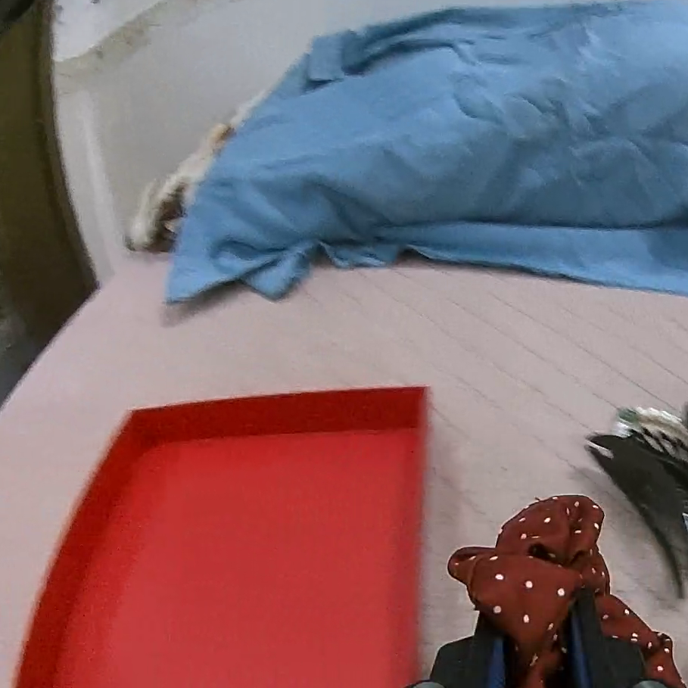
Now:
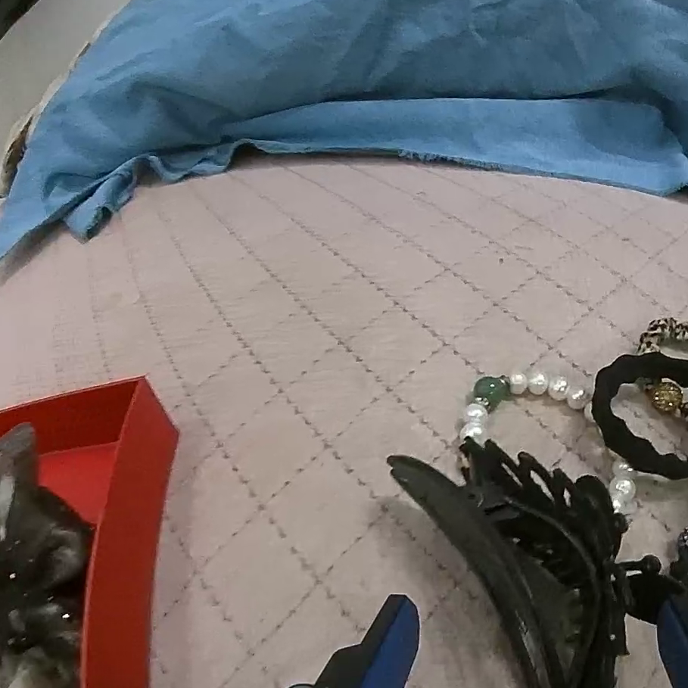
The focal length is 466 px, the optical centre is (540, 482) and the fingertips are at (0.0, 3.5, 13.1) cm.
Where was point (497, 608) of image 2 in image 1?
[646, 517]
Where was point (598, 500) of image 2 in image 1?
out of view
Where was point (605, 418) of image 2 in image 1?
out of view
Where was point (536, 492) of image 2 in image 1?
[664, 455]
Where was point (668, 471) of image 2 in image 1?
out of view
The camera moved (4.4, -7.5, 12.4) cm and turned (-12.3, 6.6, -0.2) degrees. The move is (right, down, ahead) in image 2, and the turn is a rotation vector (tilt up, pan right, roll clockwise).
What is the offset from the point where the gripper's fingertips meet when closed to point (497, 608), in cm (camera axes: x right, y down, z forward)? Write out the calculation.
Same point in image 1: (646, 517)
Lens distortion: small
Without the rotation = (646, 517) rotated by (12.3, -6.6, 0.2) degrees = (591, 417)
Parallax in y = 417 - 608 = -191 px
Pixels from centre = 417 - 482 = -65 px
Depth = (focal length * move down - pixels from centre * move ahead) / parallax = (466 * (-7.5) - (-65) * 12.4) / (-191) = (-3495 - (-806)) / (-191) = -2689 / (-191) = 14.1 cm
Right of the camera: about -1.3 cm
Down from the camera: about 4.0 cm
Offset = (right, down, depth) - fingertips = (-1.3, 4.0, 14.1) - (0.0, 3.5, 13.1) = (-1.3, 0.5, 1.0) cm
Between the fingers? maybe
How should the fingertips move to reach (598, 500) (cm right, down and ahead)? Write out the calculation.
Same point in image 1: out of view, so can't triangulate
Depth by eye: about 13.6 cm
Right of the camera = (x - centre x) * depth / focal length = (598 - 540) * 13.6 / 466 = 1.7 cm
Down from the camera = (y - centre y) * depth / focal length = (500 - 482) * 13.6 / 466 = 0.5 cm
Offset = (right, down, depth) - fingertips = (1.7, 0.5, 13.6) - (0.0, 3.5, 13.1) = (1.7, -3.0, 0.5) cm
Between the fingers? no
